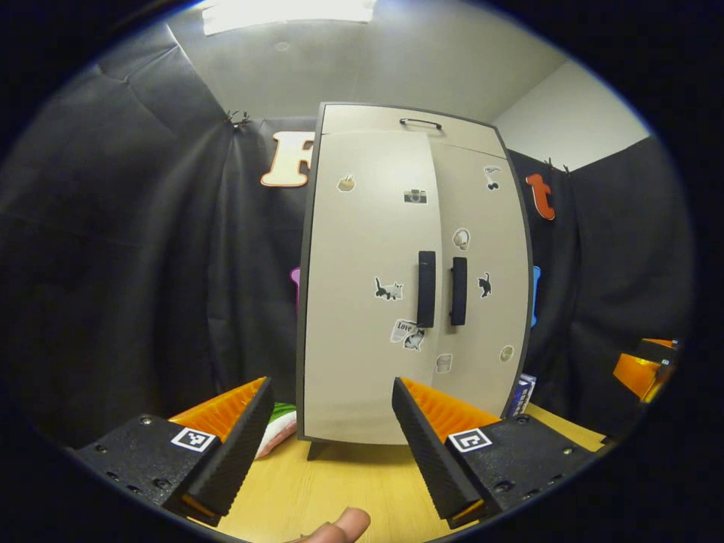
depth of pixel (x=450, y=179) 46.7 cm
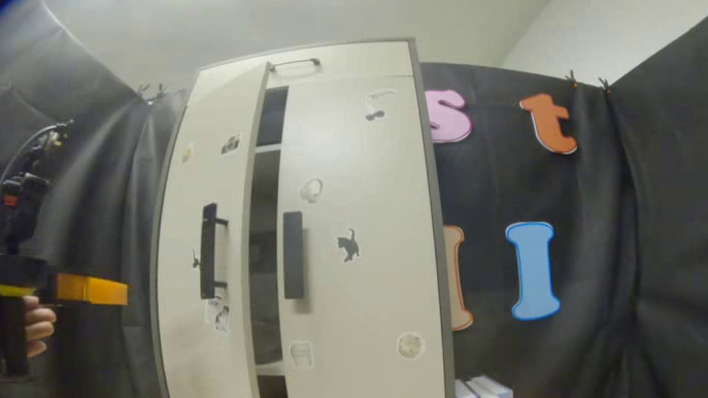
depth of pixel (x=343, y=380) 43.5 cm
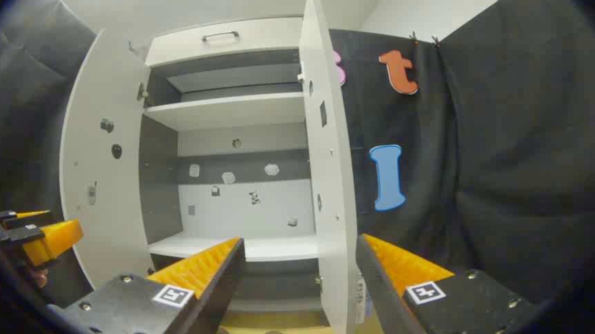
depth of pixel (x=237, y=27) 53.1 cm
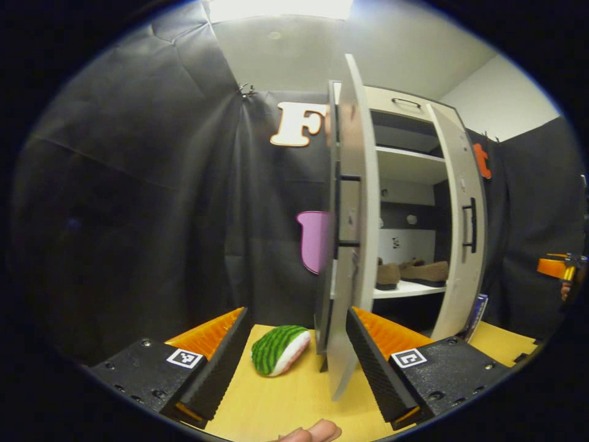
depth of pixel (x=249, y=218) 83.1 cm
